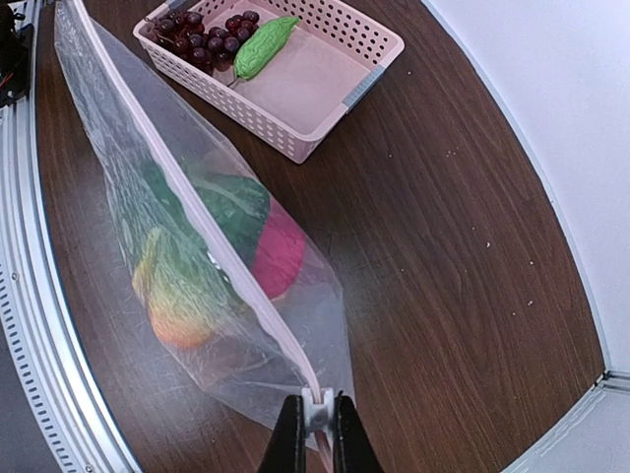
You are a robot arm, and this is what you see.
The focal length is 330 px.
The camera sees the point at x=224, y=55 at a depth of 38 cm.
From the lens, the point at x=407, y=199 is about 41 cm away.
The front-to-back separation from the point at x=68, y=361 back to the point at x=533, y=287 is 10 cm.
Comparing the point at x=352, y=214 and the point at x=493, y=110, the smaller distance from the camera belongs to the point at x=352, y=214.
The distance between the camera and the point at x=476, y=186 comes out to 43 cm.
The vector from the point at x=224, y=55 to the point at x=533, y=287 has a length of 54 cm.
